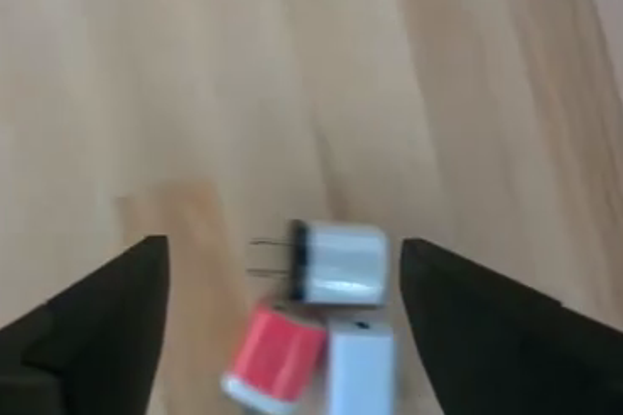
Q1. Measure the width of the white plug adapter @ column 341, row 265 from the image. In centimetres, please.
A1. Roughly 4.2 centimetres.

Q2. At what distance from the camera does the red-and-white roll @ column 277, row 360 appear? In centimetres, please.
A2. The red-and-white roll @ column 277, row 360 sits about 22.4 centimetres away.

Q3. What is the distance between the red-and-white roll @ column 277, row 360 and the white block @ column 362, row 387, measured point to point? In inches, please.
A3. roughly 1.4 inches

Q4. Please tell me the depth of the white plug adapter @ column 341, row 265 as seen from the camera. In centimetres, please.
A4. It's roughly 22.5 centimetres from the lens.

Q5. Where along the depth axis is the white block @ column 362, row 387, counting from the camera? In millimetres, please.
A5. Roughly 215 millimetres from the viewpoint.

